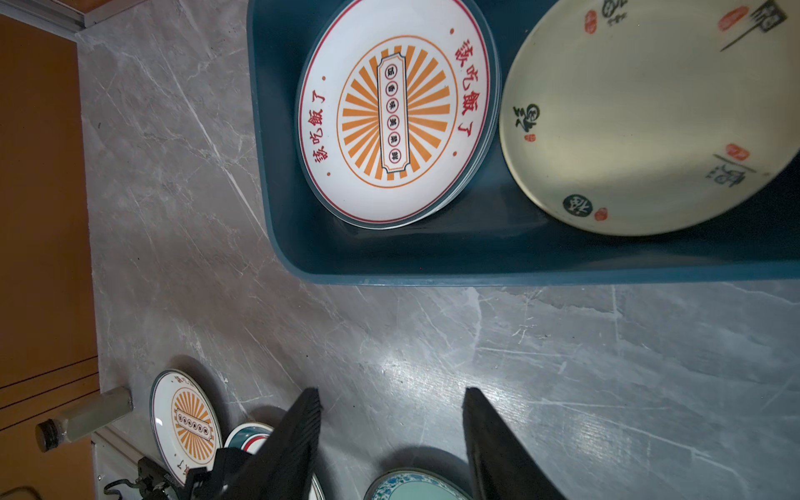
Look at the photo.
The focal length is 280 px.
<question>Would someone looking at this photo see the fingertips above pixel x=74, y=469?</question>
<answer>yes</answer>
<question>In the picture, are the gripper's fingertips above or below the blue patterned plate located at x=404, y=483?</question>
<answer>above</answer>
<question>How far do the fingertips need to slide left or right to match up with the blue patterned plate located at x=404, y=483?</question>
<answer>0.6 in to the right</answer>
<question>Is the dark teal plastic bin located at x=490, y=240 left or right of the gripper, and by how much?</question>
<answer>3.2 in to the right</answer>
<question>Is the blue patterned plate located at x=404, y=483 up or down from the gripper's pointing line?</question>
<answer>down</answer>
